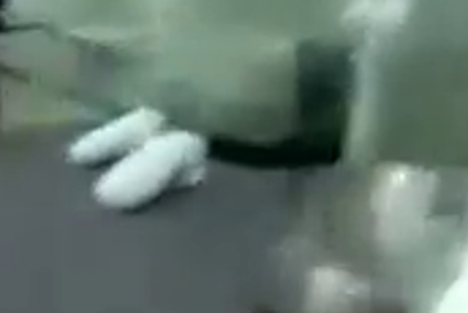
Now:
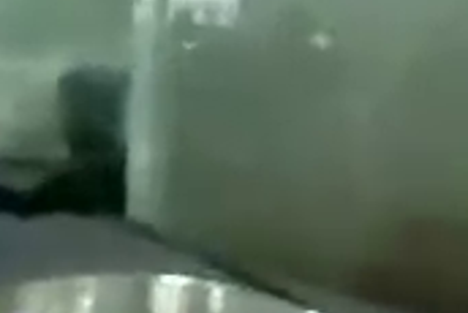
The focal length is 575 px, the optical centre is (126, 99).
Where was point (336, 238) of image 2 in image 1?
out of view
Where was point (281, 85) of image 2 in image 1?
out of view
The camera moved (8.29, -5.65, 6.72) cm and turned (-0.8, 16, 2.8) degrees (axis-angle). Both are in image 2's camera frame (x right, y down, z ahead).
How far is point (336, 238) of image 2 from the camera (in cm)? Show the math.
Match in image 1: out of view, so can't triangulate
Depth by eye ≈ 48.2 cm
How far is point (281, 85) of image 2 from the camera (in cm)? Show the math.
Match in image 1: out of view, so can't triangulate
Depth by eye ≈ 50.8 cm
